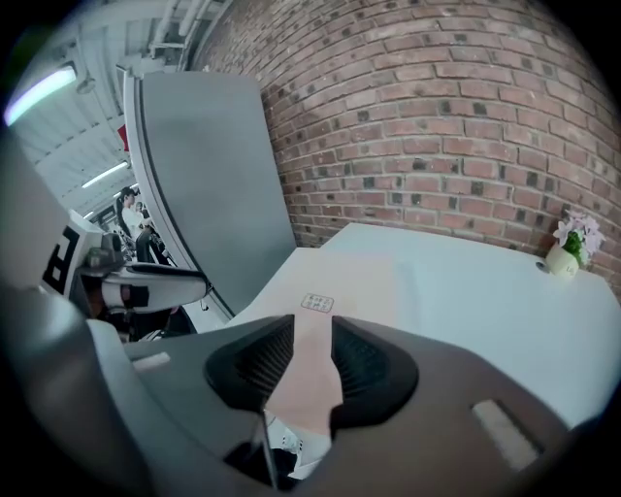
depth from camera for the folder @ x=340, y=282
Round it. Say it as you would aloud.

ten inches

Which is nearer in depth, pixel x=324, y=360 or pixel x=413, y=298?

pixel x=324, y=360

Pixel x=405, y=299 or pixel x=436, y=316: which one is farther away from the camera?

pixel x=405, y=299

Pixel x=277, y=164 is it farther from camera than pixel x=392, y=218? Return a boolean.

true

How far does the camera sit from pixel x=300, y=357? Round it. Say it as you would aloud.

six inches

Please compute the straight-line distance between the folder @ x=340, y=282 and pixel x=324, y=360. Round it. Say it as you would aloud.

five inches

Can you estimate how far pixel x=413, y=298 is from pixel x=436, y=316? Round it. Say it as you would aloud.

two inches

